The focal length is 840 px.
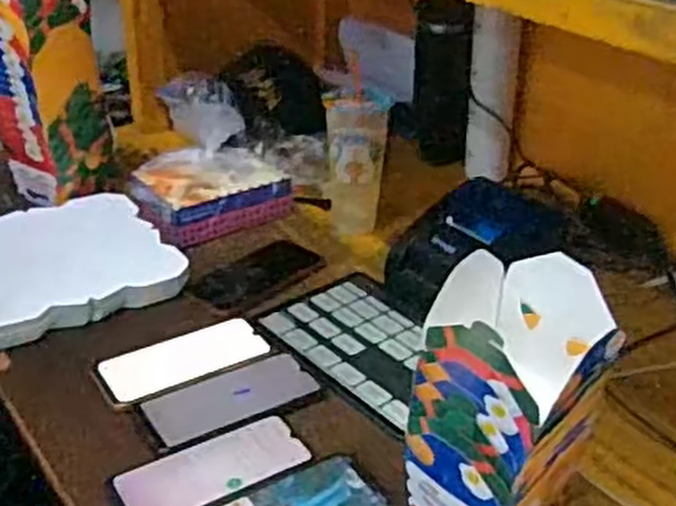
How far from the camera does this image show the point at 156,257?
988mm

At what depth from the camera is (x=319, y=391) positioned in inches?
31.32

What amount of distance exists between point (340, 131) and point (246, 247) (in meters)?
0.188

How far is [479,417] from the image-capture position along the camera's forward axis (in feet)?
1.850

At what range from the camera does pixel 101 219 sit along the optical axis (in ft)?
3.498

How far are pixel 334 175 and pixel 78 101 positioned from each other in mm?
327

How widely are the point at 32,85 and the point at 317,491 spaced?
0.610m

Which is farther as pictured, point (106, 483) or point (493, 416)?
point (106, 483)

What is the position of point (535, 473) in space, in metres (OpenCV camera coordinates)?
(0.137, 0.153, 0.573)

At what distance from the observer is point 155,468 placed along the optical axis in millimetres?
715

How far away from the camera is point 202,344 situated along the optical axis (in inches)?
34.32

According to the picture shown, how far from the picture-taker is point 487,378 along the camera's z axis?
0.536 metres

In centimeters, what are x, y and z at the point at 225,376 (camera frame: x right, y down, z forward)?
(-11.1, 12.2, 83.3)

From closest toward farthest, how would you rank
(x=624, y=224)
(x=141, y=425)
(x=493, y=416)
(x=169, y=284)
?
(x=493, y=416)
(x=141, y=425)
(x=169, y=284)
(x=624, y=224)

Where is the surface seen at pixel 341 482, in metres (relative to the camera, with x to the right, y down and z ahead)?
(0.003, 0.191, 0.697)

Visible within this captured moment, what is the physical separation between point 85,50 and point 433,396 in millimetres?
683

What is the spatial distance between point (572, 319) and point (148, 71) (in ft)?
3.031

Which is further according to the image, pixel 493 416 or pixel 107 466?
pixel 107 466

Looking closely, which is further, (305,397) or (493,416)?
(305,397)

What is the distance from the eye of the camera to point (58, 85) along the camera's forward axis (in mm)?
1025

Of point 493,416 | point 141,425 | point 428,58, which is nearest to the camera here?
point 493,416

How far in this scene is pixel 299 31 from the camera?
148.5cm

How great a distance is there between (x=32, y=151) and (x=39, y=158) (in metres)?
0.011
